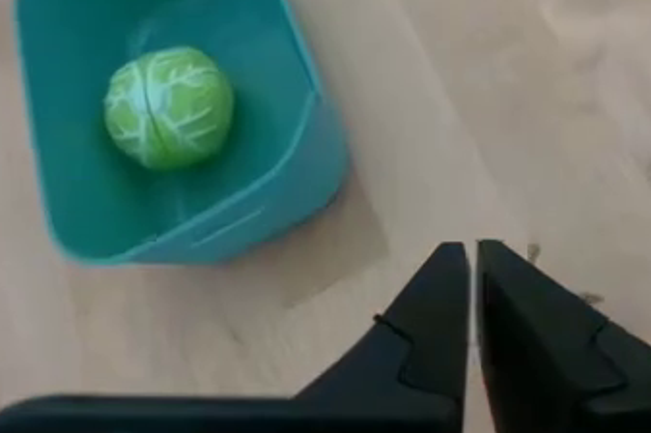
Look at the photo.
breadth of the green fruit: 5 centimetres
